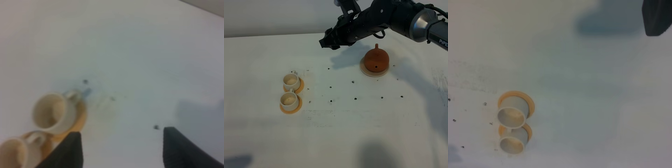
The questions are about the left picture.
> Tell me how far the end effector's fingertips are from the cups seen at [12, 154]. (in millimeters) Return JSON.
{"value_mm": 221}
